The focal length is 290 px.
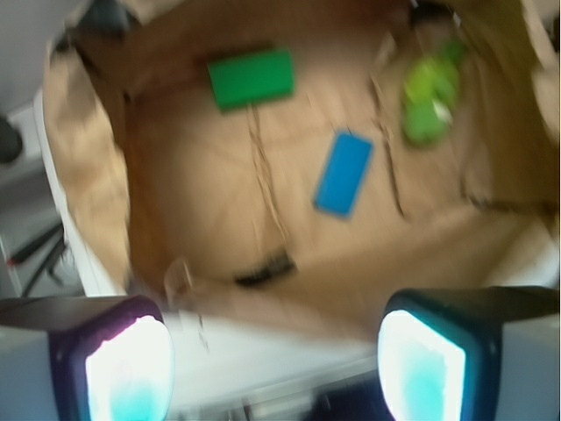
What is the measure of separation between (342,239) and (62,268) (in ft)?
0.859

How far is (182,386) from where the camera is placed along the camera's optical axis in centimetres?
24.9

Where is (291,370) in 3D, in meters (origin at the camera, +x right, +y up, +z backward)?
(0.022, -0.136, -0.247)

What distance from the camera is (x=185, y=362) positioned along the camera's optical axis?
0.823 feet

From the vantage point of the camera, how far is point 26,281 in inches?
10.35

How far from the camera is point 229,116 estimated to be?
25.9 centimetres

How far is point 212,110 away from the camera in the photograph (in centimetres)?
25.8

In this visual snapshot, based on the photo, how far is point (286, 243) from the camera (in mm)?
257

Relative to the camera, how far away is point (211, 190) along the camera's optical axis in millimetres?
258

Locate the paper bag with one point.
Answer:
(88, 176)

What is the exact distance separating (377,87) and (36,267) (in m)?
0.368

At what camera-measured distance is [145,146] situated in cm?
25.2

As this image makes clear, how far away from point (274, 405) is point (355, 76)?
30.5 centimetres

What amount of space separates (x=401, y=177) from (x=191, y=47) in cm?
21.2

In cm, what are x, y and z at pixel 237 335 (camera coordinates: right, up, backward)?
(-2.5, -10.6, -25.1)
